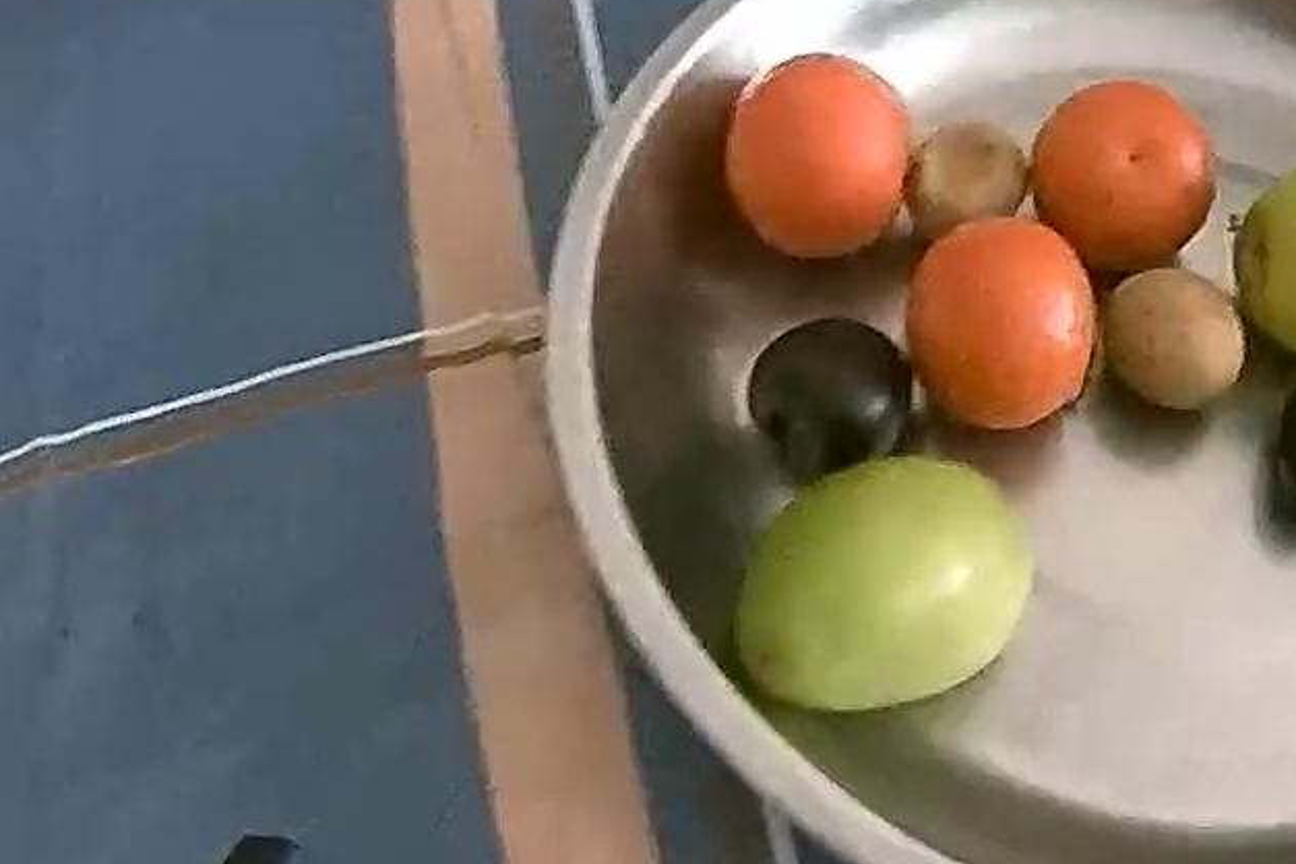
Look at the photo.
<question>Would the claim that the steel bowl located at (1210, 705) is smaller than the green fruit located at (887, 583) be incorrect for the real objects?</question>
<answer>Yes</answer>
<question>If the camera pans right, does the steel bowl located at (1210, 705) leave the frame later or earlier than whatever is at the centre right now?</question>
<answer>Later</answer>
<question>Suppose the green fruit located at (887, 583) and the steel bowl located at (1210, 705) traded containers that were each made to measure. Which would end up with spare room, the steel bowl located at (1210, 705) or the green fruit located at (887, 583)?</question>
<answer>The green fruit</answer>
